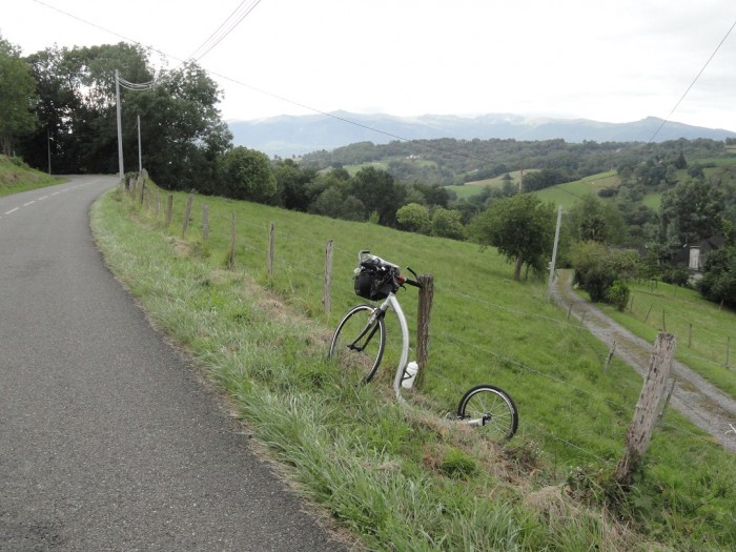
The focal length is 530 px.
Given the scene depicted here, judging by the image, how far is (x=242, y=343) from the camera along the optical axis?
5875 millimetres

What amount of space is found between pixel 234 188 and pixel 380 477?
2278 inches

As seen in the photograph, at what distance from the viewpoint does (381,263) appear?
5172 mm

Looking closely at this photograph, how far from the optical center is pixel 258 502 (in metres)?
3.27

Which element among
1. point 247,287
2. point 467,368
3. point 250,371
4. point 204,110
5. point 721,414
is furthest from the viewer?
point 204,110

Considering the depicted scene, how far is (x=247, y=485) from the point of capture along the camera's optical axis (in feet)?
11.3

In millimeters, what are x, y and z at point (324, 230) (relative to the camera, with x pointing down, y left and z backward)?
(-3209, 3097, -37656)

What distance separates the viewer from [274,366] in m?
5.17

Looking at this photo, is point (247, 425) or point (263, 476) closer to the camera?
point (263, 476)

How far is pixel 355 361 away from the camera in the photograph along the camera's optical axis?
5.54m

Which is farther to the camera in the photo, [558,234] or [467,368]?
[558,234]

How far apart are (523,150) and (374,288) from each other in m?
69.5

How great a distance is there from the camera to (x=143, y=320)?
732 centimetres

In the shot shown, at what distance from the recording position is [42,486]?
333 centimetres

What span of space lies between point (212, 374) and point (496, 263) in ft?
137

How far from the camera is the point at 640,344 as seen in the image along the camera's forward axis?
2831cm

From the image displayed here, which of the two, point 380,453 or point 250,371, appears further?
point 250,371

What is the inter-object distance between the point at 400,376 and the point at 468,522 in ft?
6.78

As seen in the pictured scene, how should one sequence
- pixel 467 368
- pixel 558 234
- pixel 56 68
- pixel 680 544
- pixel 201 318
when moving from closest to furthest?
pixel 680 544 < pixel 201 318 < pixel 467 368 < pixel 558 234 < pixel 56 68

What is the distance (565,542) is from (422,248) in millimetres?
38648

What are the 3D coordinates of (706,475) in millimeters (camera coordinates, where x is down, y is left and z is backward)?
(3024, -5118, -8031)

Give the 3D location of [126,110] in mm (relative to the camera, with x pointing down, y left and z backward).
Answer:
(-15248, 22289, -49000)

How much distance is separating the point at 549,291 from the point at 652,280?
35.6 metres
